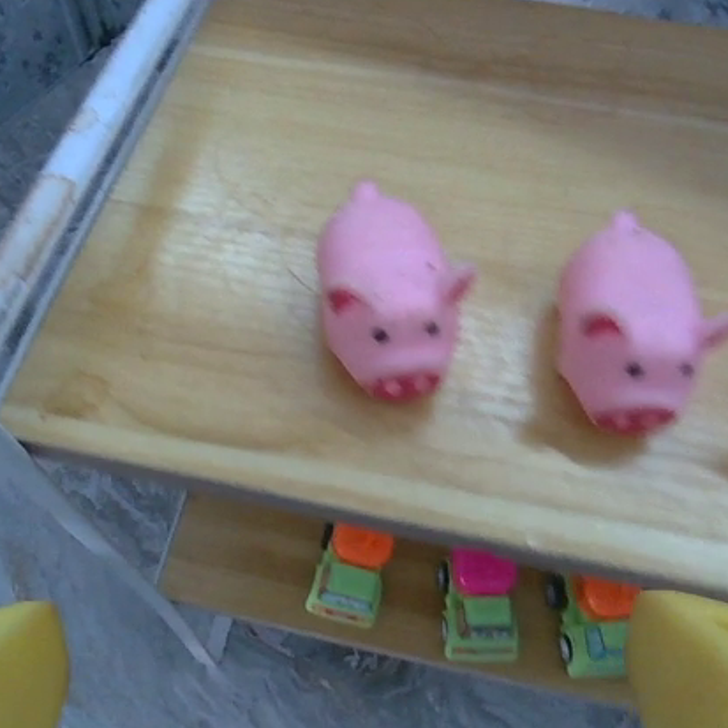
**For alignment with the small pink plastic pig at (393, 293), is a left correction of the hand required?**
no

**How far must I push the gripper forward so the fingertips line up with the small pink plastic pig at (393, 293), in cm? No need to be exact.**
7

